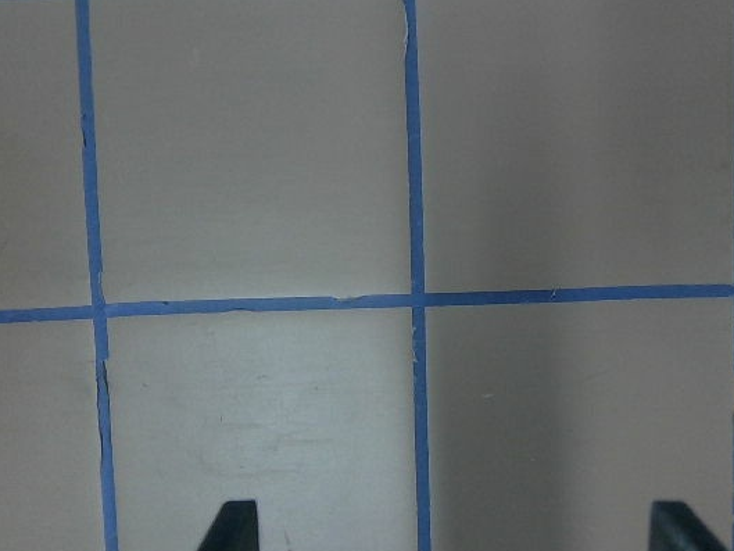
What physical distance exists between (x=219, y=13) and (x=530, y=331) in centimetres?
32.6

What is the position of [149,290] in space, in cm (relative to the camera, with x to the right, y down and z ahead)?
(-16.3, 1.2, 49.0)

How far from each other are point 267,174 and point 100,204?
0.13 metres

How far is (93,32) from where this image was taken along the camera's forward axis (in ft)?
1.58

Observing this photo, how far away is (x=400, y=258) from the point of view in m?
0.48

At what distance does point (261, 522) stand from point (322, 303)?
0.17 meters

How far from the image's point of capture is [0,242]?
1.620 feet

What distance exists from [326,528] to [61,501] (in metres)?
0.20

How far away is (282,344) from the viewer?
48.7 cm

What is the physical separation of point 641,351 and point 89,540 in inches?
17.50

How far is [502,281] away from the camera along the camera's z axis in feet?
1.56

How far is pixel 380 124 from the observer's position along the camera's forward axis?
1.559 ft

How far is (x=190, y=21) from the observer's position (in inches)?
18.84

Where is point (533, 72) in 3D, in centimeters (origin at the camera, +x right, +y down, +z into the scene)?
(12.2, -14.8, 46.7)

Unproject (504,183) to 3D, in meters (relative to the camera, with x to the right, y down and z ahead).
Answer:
(0.102, -0.068, 0.472)

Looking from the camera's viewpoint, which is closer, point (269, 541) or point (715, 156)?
point (715, 156)

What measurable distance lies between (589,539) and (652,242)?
9.09 inches

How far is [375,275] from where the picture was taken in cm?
48.1

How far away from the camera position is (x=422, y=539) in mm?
488

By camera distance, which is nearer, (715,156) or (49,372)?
(715,156)
